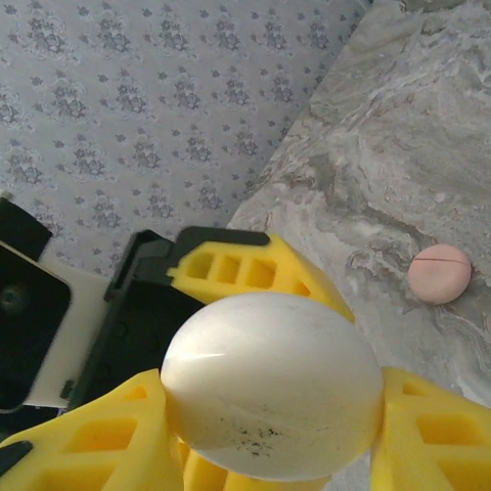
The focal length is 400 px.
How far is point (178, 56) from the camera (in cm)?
61.9
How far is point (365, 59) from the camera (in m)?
0.604
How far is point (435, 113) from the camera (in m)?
0.432
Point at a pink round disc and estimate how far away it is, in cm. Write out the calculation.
Location: (440, 272)
Edge pixels: (422, 300), (457, 248)
Size in pixels = sqrt((457 - 422)**2 + (300 - 248)**2) = 63 px
Physical size ~ 4.9 cm
Depth = focal length * physical size / size in pixels = 400 * 4.9 / 63 = 31.1 cm
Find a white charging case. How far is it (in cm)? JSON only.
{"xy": [269, 380], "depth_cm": 7.4}
